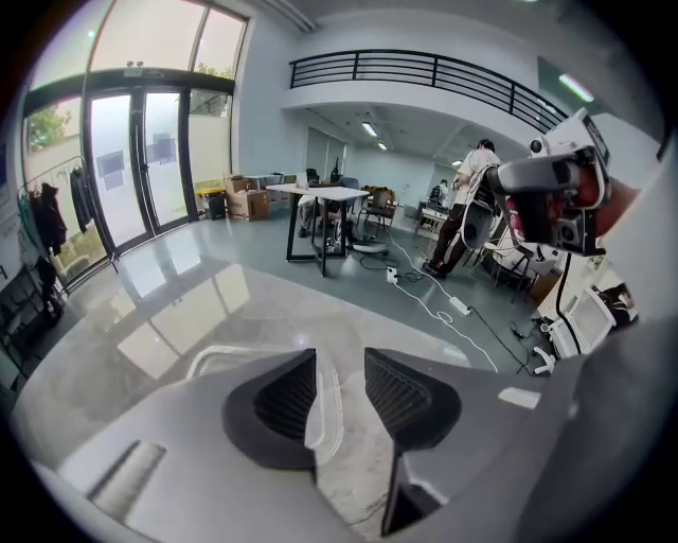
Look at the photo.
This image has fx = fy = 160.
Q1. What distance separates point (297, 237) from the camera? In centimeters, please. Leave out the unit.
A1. 219.4

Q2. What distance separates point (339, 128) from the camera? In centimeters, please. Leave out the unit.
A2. 438.5

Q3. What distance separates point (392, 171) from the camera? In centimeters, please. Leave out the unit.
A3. 527.7

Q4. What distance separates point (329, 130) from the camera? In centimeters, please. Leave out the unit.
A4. 415.7

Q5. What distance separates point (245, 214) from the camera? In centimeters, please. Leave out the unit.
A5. 248.4

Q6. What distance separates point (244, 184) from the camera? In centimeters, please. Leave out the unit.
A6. 241.6

